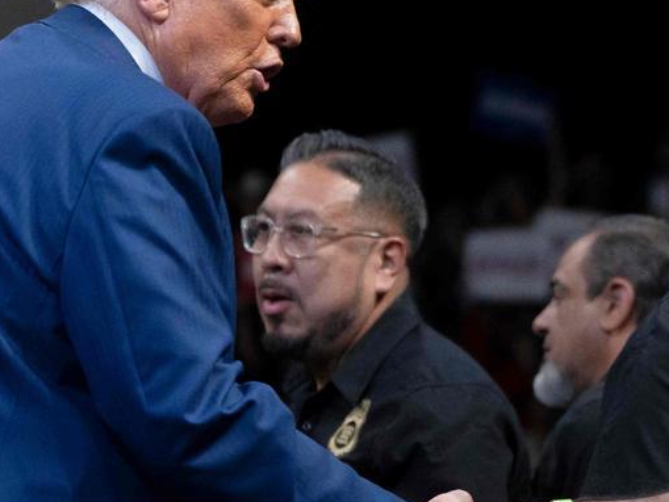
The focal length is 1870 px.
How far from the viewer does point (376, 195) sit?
4329 millimetres

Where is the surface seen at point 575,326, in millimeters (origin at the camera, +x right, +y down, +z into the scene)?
(610, 193, 4736)

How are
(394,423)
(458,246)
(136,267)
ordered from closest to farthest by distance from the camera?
(136,267)
(394,423)
(458,246)

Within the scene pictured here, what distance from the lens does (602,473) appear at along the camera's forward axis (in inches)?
140

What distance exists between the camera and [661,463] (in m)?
3.44

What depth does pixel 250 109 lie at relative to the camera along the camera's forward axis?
2.84 m

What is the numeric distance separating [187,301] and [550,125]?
469 inches

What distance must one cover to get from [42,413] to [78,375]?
0.24 ft

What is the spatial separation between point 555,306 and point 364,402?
106 cm

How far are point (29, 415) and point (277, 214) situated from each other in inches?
78.2

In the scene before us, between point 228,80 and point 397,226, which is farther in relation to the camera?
point 397,226

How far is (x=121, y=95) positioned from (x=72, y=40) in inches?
8.3

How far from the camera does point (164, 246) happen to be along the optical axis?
2.38 meters

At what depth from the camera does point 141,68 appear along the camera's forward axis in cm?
268

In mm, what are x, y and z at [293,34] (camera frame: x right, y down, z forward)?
(-61, -326, 2834)

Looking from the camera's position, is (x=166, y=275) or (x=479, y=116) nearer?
(x=166, y=275)

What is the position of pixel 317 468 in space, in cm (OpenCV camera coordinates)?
(-2, 29, 254)

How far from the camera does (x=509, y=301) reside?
35.2 ft

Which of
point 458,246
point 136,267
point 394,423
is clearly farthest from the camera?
point 458,246

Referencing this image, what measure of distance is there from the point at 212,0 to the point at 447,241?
996 centimetres

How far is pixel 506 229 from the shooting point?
37.7 ft

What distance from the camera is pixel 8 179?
95.3 inches

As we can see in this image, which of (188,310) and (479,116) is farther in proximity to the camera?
(479,116)
